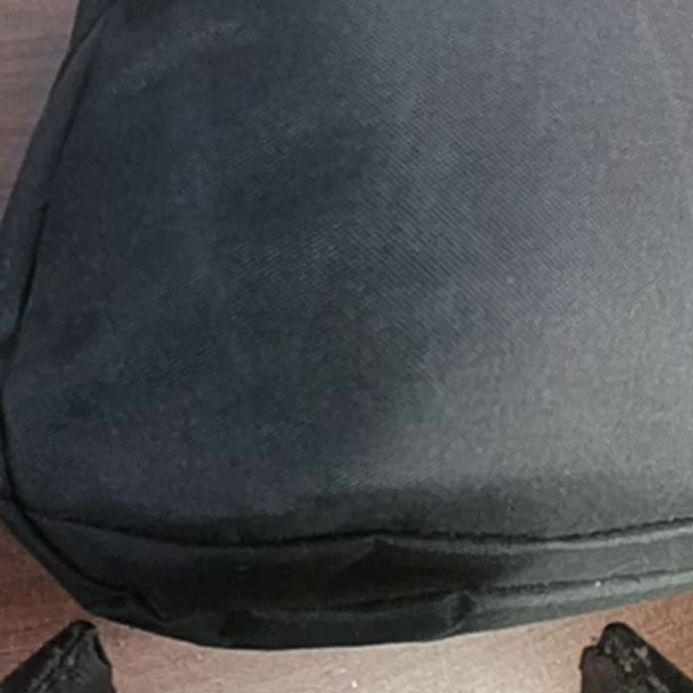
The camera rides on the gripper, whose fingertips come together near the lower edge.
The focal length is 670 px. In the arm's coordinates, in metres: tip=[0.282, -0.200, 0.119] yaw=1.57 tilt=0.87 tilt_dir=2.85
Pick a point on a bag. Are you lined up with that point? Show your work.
Bag: at (476, 262)
Going straight down, the gripper lands at: (313, 654)
Offset right in the picture ≈ 0.010 m
Offset up in the picture ≈ 0.058 m
Picture right, in the arm's axes = (cos(yaw), sin(yaw)) = (cos(1.57), sin(1.57)) = (0.001, 1.000)
Picture up, in the arm's axes = (-sin(yaw), cos(yaw)) = (-1.000, 0.001)
Move = offset right × picture right + offset up × picture up = 0.010 × (0.001, 1.000) + 0.058 × (-1.000, 0.001) = (-0.058, 0.010) m
Goal = tip + move = (0.282, -0.200) + (-0.058, 0.010) = (0.224, -0.190) m
Length of the move = √((-0.058)² + 0.010²) = 0.059 m
Lined up (within 0.02 m)? 0.059 ≥ 0.02, so no
